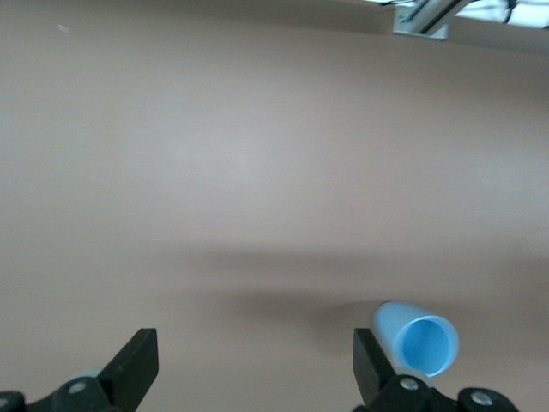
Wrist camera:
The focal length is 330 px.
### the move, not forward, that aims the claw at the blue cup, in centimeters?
21.3 centimeters to the right / 14.7 centimeters down

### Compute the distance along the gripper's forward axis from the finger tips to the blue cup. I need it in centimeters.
29.1 centimeters

